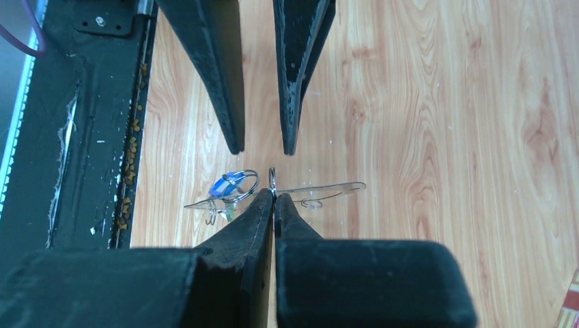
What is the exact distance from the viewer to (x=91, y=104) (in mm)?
356

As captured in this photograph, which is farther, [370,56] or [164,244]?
[370,56]

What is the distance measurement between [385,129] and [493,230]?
0.20 meters

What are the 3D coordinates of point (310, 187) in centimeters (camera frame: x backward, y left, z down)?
(-37.1, -3.0, 3.2)

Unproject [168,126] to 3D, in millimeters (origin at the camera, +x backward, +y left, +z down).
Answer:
(-365, 147, -45)

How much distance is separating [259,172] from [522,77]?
16.61 inches

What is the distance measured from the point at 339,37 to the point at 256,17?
0.391 ft

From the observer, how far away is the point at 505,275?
0.38 metres

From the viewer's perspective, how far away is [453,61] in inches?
16.89

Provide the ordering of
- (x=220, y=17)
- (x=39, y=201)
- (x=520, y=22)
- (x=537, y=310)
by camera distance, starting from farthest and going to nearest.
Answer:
(x=520, y=22) → (x=537, y=310) → (x=39, y=201) → (x=220, y=17)

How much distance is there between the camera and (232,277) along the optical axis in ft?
0.16

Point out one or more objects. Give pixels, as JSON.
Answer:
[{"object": "small wire ring", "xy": [272, 179]}]

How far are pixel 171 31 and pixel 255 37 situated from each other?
110mm

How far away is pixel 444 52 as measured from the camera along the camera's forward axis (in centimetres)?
43.0

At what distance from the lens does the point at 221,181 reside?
355 mm

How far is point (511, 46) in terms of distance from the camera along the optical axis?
1.463 ft

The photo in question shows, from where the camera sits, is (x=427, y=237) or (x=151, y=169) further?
(x=427, y=237)

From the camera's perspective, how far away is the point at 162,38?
0.38 m
